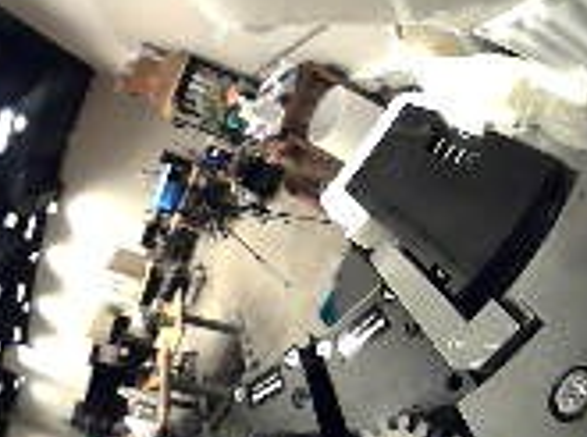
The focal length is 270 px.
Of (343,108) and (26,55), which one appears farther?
(26,55)

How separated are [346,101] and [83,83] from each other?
532.6 centimetres

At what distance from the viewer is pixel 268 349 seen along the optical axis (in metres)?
2.172

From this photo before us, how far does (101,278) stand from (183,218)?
2.199 m

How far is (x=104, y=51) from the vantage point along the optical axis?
7.313ft

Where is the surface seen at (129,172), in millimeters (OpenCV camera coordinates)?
(-3064, -814, 4392)

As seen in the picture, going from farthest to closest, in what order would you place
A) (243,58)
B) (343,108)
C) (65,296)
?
(65,296), (243,58), (343,108)

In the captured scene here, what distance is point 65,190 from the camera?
13.121 ft

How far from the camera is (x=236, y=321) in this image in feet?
9.235

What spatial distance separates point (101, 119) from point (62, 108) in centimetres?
83.1

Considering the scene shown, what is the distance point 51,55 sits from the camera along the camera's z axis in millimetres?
2447

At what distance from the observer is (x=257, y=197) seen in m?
3.146

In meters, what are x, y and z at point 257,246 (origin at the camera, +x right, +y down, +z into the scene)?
(-0.391, 0.328, 3.049)

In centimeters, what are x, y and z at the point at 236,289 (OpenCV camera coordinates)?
(-64.2, 85.4, 312.5)

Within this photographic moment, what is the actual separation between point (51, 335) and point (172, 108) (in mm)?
5960

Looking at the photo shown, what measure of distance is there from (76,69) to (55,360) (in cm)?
621.8

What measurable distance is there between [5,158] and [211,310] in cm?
377.7

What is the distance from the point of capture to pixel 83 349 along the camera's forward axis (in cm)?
438.6

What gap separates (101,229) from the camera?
14.217 ft

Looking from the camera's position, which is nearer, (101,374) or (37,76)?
(101,374)

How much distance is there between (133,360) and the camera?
1.803 meters

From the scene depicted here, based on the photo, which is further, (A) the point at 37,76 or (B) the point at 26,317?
(B) the point at 26,317

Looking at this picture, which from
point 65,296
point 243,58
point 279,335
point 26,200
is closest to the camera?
point 243,58
